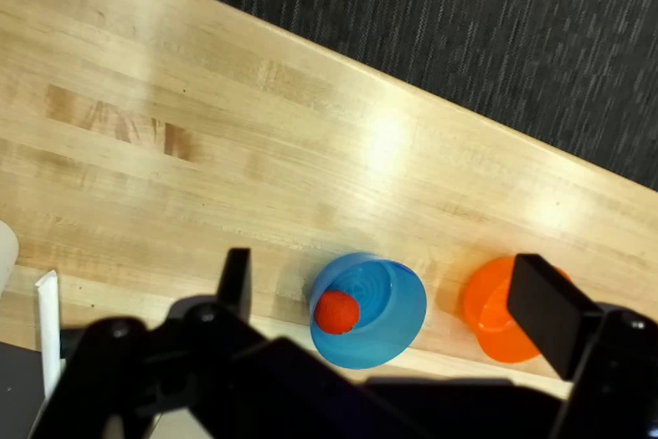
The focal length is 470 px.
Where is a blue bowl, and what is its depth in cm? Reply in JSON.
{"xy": [395, 329], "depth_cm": 49.4}
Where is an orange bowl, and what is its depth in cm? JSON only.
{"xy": [505, 345], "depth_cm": 53.8}
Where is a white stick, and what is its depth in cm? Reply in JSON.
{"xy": [49, 325], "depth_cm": 41.9}
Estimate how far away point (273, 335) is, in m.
0.490
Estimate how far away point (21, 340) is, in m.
0.429
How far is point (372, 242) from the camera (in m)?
0.485
